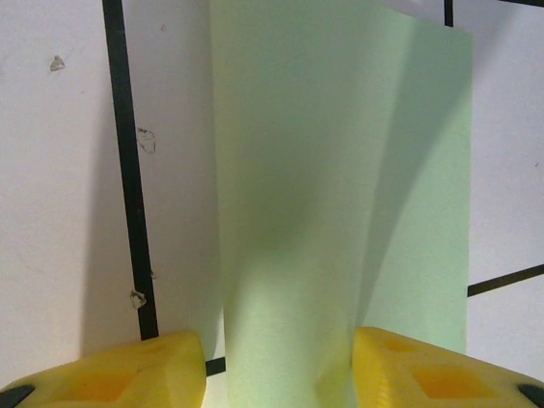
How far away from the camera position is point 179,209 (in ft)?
0.288

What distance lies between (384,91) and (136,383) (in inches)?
3.70

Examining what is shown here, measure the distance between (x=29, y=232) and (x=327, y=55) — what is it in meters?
0.081

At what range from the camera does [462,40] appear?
0.122 m

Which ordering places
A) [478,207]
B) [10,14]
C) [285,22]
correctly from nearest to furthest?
[10,14] → [285,22] → [478,207]

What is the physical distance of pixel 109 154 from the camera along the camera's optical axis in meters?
0.081

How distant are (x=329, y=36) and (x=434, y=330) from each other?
3.76 inches

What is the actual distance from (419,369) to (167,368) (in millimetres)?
47

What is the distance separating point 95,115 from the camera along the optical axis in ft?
0.260

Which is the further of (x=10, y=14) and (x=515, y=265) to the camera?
(x=515, y=265)

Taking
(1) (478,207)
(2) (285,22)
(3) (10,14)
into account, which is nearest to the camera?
(3) (10,14)

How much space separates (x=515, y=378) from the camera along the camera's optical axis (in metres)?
0.067

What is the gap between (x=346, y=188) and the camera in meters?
0.104

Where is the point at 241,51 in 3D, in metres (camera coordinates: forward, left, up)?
(0.090, 0.007, 0.036)

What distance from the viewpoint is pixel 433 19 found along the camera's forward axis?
0.386ft

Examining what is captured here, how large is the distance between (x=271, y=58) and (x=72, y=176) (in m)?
0.053

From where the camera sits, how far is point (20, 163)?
2.92 inches

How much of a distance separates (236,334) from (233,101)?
0.057m

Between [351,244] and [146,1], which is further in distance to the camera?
[351,244]

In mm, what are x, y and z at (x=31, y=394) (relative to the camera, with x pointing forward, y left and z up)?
(61, 39, -31)

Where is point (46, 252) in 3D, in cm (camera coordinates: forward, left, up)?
(7.7, 4.6, -1.0)

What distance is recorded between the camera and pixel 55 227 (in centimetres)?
7.7
